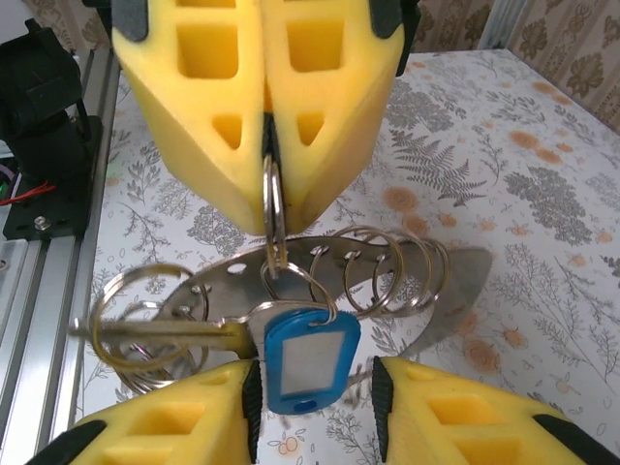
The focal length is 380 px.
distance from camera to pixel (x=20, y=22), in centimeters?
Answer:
I'd say 31.0 cm.
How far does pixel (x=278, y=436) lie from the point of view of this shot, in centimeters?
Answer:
Somewhere near 26.4 cm.
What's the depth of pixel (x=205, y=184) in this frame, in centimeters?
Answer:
7.2 cm from the camera.
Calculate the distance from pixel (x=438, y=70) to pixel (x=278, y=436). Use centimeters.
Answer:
I'd say 62.5 cm.
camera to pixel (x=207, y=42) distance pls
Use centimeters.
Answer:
Pixel (x=207, y=42) sits about 6.6 cm away.
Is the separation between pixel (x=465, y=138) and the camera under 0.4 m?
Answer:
no
